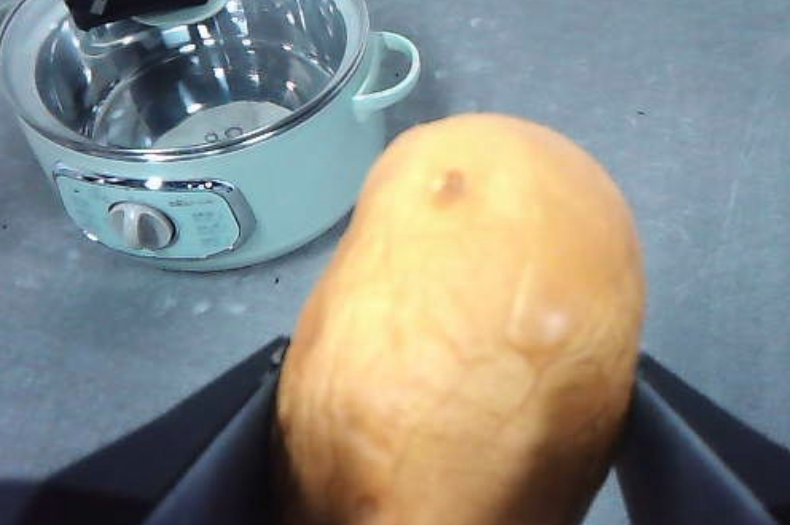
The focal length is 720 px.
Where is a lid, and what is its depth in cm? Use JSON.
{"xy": [214, 75], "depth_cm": 60.2}
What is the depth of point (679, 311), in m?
0.523
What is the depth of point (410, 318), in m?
0.087
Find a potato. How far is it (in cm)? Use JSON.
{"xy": [457, 377], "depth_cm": 8.5}
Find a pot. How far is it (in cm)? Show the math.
Position in the image: (228, 178)
Endpoints: (46, 173), (367, 21)
Span in the image = √((367 − 46)² + (173 − 21)²) = 355 px
True span ≈ 22.7 cm
Distance = focal length × true span ÷ span in the image = 720 × 22.7 ÷ 355 = 46.0 cm
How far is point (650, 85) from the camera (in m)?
0.670
